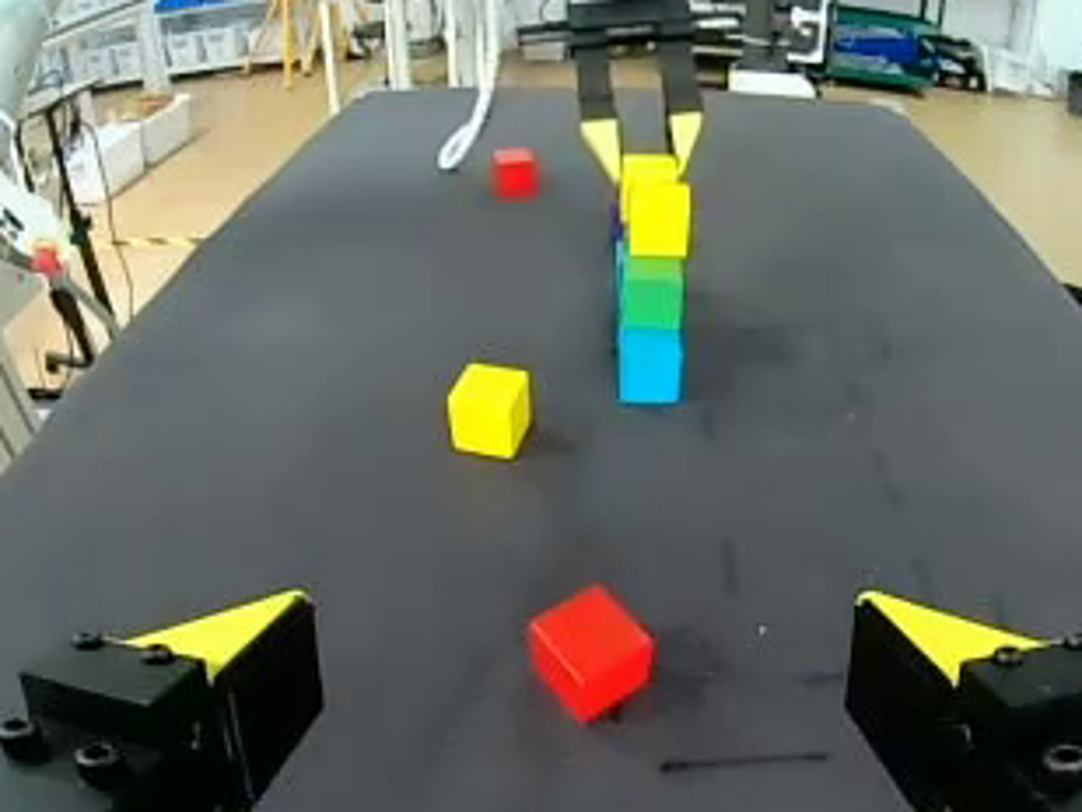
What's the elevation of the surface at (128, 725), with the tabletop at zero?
approx. 6.9 inches
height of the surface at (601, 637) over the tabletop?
approx. 1.2 inches
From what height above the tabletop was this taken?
approx. 9.5 inches
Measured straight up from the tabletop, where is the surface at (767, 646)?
approx. 0.0 inches
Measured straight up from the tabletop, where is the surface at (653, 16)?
approx. 6.7 inches
